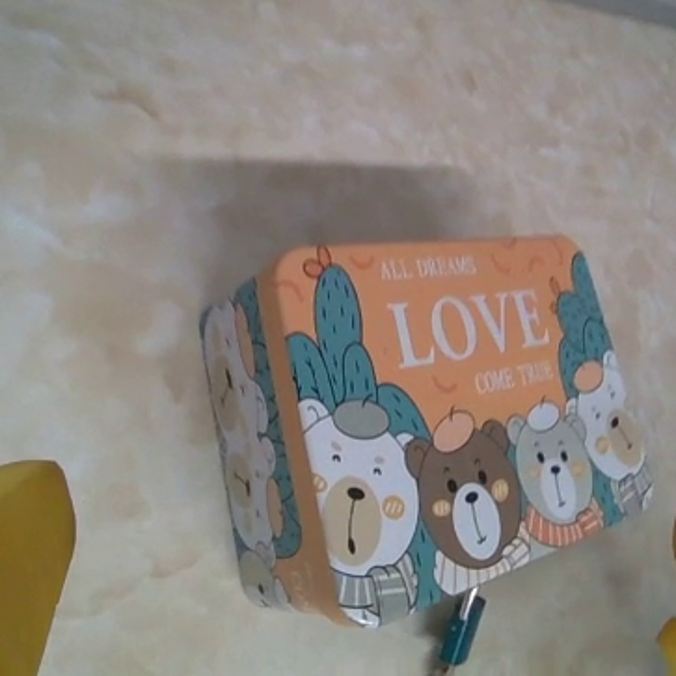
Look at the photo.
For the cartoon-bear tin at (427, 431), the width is 13 cm.
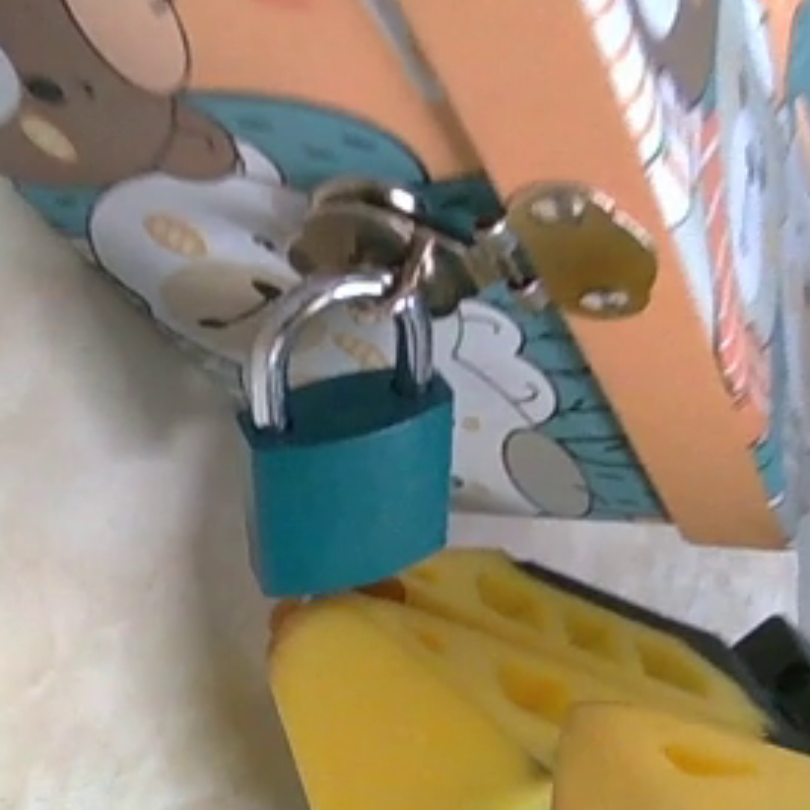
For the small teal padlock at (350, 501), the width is 2 cm.
